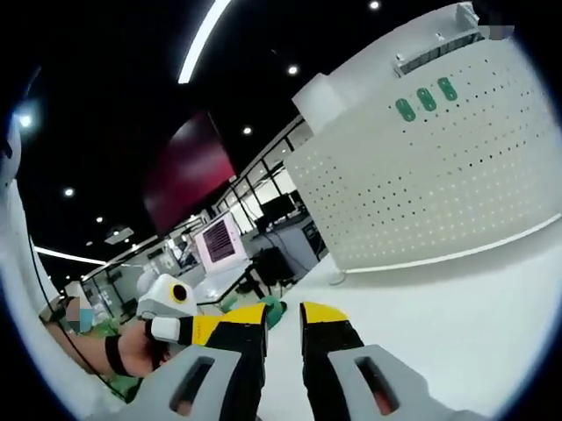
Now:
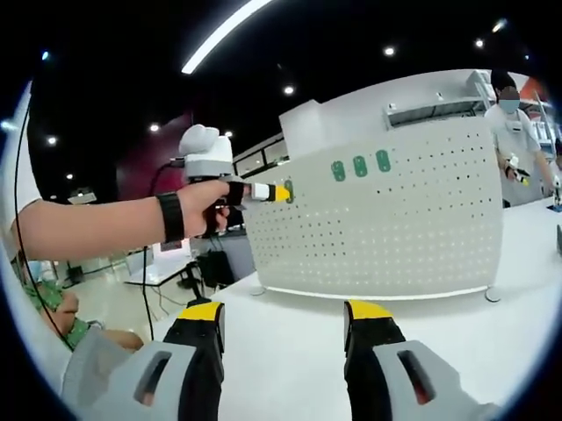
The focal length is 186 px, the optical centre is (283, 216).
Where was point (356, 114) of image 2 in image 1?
[366, 75]
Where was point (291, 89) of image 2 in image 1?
[294, 69]
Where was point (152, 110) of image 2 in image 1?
[162, 131]
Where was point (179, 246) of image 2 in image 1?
[231, 251]
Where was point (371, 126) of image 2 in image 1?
[385, 83]
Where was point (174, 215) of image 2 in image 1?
moved
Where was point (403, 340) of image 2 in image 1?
on the gripper
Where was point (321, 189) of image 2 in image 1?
[392, 134]
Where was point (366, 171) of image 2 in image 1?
[435, 103]
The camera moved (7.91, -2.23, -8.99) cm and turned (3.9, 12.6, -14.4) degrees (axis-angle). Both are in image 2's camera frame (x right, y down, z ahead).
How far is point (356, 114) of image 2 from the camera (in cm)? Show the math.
In image 1: (366, 75)
Lens distortion: too large to triangulate
Depth by eye ≈ 236.9 cm
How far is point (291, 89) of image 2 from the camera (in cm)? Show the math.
In image 1: (294, 69)
Lens distortion: too large to triangulate
Depth by eye ≈ 218.5 cm
